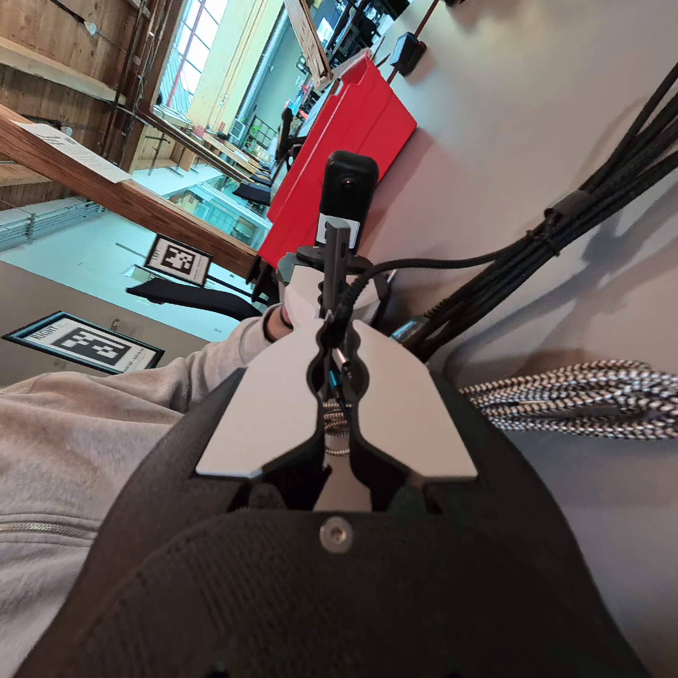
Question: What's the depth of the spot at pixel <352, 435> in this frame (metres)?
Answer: 0.076 m.

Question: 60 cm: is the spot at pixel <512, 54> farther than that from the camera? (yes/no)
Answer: No.

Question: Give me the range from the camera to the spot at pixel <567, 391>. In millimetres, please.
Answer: 108 mm.

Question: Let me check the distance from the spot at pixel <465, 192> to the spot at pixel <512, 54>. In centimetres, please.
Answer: 15.6 cm.

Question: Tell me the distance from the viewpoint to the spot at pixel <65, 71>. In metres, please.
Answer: 3.336 m.

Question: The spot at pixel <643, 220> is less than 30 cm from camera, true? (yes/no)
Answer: Yes.

